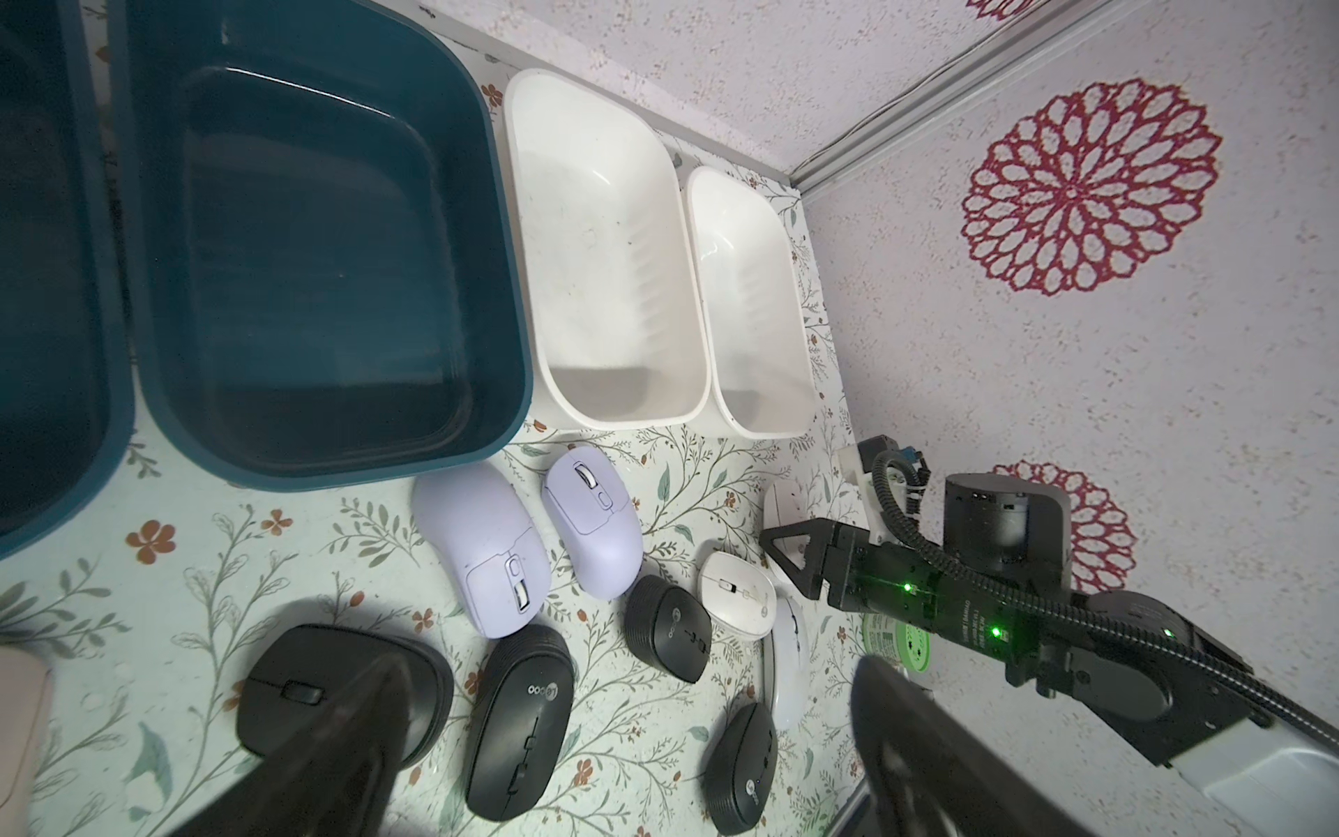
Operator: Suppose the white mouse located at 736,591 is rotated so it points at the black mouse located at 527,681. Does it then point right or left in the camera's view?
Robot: Left.
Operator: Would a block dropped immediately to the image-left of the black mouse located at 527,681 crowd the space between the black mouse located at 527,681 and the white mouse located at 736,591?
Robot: No.
